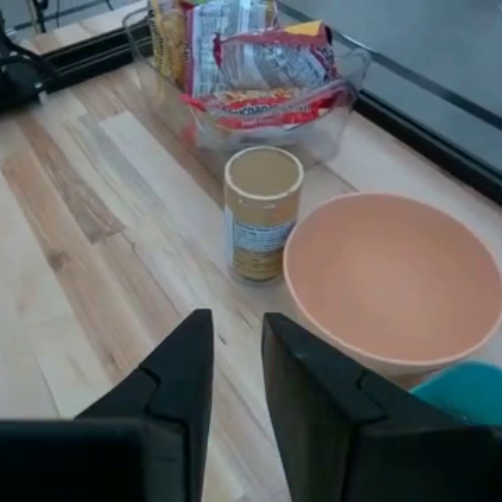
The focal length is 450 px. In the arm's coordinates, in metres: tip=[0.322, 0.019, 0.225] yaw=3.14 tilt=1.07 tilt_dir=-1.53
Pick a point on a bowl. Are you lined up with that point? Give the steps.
Bowl: at (396, 285)
Going straight down, the gripper lands: below the picture
Error right in the picture ≈ 0.138 m
Error up in the picture ≈ 0.167 m
Picture right, in the arm's axes = (cos(yaw), sin(yaw)) = (cos(3.14), sin(3.14)) = (-1.000, 0.002)
Picture up, in the arm's axes = (-sin(yaw), cos(yaw)) = (-0.002, -1.000)
Move = error right × picture right + error up × picture up = 0.138 × (-1.000, 0.002) + 0.167 × (-0.002, -1.000) = (-0.138, -0.167) m
Target = tip + move = (0.322, 0.019) + (-0.138, -0.167) = (0.184, -0.148) m
Length of the move = √((-0.138)² + (-0.167)²) = 0.217 m
Lined up (within 0.02 m)? 0.217 ≥ 0.02, so no
